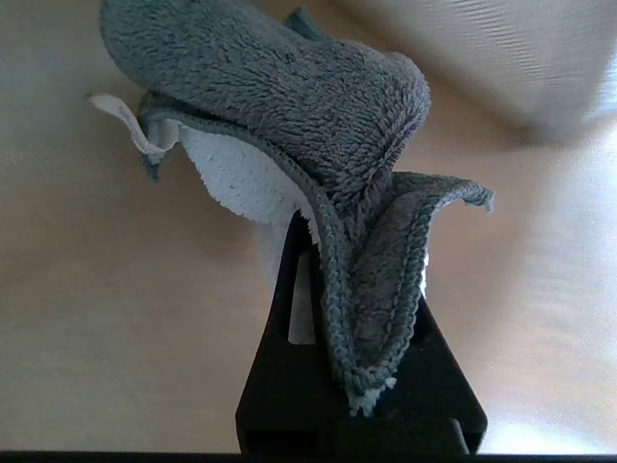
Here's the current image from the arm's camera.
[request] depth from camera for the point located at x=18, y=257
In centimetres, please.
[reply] 19.3
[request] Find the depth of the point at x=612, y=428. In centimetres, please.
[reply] 52.7
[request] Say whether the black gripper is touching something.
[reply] Yes, it is.
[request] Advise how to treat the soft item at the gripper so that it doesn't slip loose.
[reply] Keep the jaws firmly closed on the fabric and move it slowly.
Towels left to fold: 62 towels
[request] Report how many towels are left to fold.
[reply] 62 towels
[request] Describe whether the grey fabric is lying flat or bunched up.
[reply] Bunched up and folded
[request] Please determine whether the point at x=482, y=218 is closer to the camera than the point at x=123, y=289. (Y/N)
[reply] N
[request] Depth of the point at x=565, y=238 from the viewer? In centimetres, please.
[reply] 41.2
